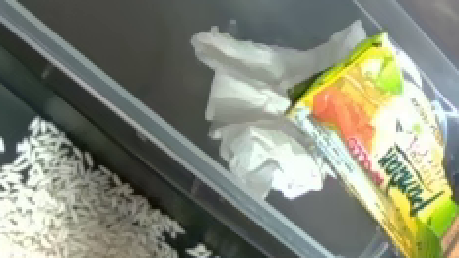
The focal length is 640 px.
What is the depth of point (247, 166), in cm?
26.3
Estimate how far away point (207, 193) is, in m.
0.291
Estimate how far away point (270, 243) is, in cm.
30.5
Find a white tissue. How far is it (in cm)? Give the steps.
Pixel: (257, 69)
Opposite edges: (279, 47), (285, 193)
Span in the image = sqrt((285 - 279)^2 + (193 - 47)^2) = 146 px
Physical span: about 6.3 cm
Depth = focal length * physical span / span in the image = 640 * 6.3 / 146 = 27.6 cm
